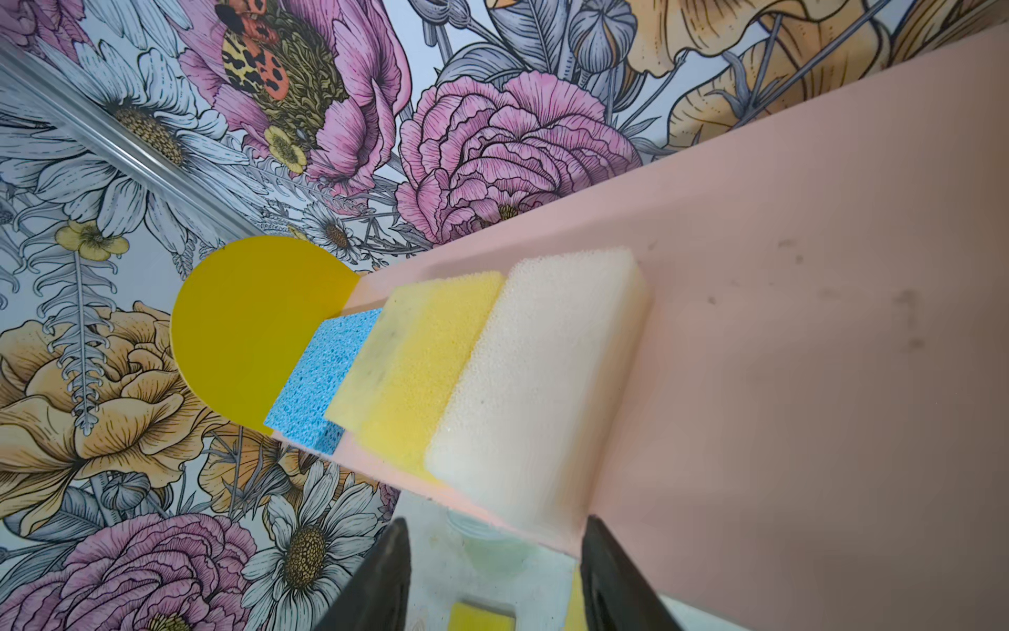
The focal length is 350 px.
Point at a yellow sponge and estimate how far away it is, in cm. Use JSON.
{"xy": [394, 393], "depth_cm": 21.0}
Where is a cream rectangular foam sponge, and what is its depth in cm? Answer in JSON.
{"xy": [516, 443], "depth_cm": 14.0}
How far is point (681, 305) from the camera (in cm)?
15.0
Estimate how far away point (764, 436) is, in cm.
10.9
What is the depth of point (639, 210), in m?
0.195
